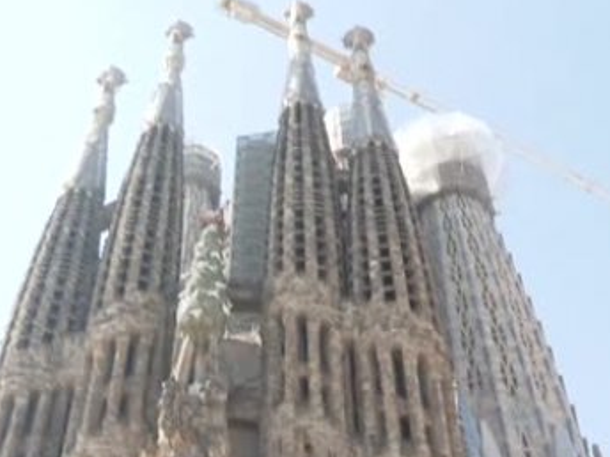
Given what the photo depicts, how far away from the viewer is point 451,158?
43.5m

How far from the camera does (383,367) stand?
26321 mm

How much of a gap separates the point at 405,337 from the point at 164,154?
10.1m

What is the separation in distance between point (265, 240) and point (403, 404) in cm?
822

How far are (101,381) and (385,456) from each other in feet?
20.3

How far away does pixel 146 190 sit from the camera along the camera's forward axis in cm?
3214

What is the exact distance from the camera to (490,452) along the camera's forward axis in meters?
31.2

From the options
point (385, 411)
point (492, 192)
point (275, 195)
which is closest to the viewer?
point (385, 411)

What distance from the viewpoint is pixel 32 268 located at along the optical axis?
30.7 m

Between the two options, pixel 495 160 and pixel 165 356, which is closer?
pixel 165 356

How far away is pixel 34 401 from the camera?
27.0 metres

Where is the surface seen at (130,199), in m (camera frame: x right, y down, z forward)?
(-4.32, -0.72, 31.62)

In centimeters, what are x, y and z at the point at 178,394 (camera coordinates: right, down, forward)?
(-233, 304, 2348)

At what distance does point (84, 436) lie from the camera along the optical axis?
2472 cm

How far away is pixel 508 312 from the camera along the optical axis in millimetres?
37767

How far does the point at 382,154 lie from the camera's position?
33.5m

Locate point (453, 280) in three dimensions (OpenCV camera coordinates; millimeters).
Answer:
(4419, 1562, 38312)

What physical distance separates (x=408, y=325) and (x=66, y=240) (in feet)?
31.1

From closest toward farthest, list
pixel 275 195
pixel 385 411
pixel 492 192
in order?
pixel 385 411
pixel 275 195
pixel 492 192

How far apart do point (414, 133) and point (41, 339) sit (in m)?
20.3

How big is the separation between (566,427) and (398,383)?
1039 centimetres

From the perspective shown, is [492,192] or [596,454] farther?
[492,192]

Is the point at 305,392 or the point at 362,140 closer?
the point at 305,392
